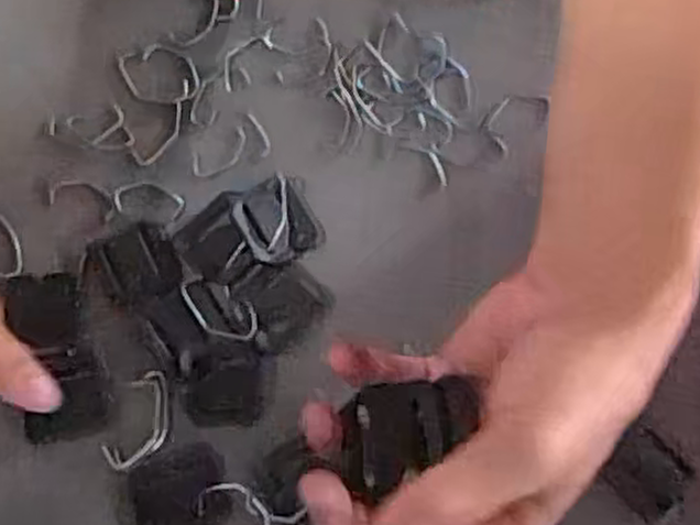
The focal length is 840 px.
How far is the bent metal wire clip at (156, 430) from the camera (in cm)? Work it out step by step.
Opposite edges: (163, 373), (117, 474)
Physical size ≈ 4.9 cm
Size in pixels = √((163 − 117)² + (474 − 373)²) = 111 px
Depth = focal length × physical size / size in pixels = 840 × 4.9 / 111 = 37.1 cm
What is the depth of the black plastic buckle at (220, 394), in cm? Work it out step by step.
Opposite edges: (182, 391), (266, 391)
Physical size ≈ 3.7 cm
Size in pixels = 266 − 182 = 84 px
Depth = focal length × physical size / size in pixels = 840 × 3.7 / 84 = 37.0 cm
